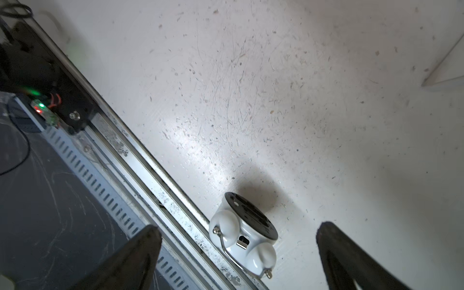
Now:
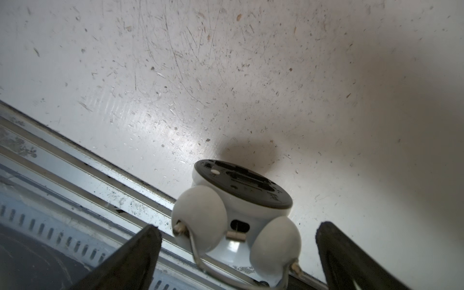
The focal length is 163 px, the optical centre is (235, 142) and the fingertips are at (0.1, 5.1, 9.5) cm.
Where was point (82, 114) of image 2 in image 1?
[162, 139]
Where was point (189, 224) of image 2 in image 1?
[221, 229]
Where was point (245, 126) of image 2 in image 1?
[259, 176]
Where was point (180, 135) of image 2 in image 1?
[216, 170]
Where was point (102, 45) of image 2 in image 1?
[188, 105]
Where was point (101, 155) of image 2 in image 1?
[164, 166]
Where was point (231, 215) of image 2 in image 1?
[241, 232]
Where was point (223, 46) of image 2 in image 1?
[258, 125]
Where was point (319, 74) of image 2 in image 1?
[316, 158]
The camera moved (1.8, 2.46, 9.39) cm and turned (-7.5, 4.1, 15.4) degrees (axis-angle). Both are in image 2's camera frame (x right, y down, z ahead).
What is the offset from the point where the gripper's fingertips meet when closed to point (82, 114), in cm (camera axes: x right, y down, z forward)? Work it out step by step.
Same point in image 1: (162, 139)
Lens distortion: small
With the camera's turn undone = (162, 139) rotated by (7.5, -4.1, -15.4) degrees = (146, 139)
Disparity in x = 146 − 82 = 64 px
Pixels from centre = 146 − 235 = -89 px
Depth = (focal length × move right − pixels from centre × move ahead) ÷ disparity = (163 × 1.8 − (-89) × 9.39) ÷ 64 = (293.4 − (-835.71)) ÷ 64 = 1129.11 ÷ 64 = 17.6 cm
Right of the camera ≈ -16.7 cm
Down from the camera ≈ -2.8 cm
From the fingertips = (right, down, depth) − fingertips = (-16.7, -2.8, 17.6) − (0.1, 5.1, 9.5) = (-16.8, -7.9, 8.1) cm
If I closed now, would that point be between the fingertips? no
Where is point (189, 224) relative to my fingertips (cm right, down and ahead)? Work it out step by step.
Same point in image 1: (221, 229)
Lens distortion: small
With the camera's turn undone = (221, 229) rotated by (7.5, -4.1, -15.4) degrees = (230, 206)
Disparity in x = 230 − 189 = 41 px
Pixels from centre = 230 − 235 = -5 px
Depth = (focal length × move right − pixels from centre × move ahead) ÷ disparity = (163 × 1.8 − (-5) × 9.39) ÷ 41 = (293.4 − (-46.95)) ÷ 41 = 340.35 ÷ 41 = 8.3 cm
Right of the camera ≈ -2.4 cm
Down from the camera ≈ 3.9 cm
From the fingertips = (right, down, depth) − fingertips = (-2.4, 3.9, 8.3) − (0.1, 5.1, 9.5) = (-2.5, -1.2, -1.2) cm
If I closed now, would that point be between the fingertips? maybe
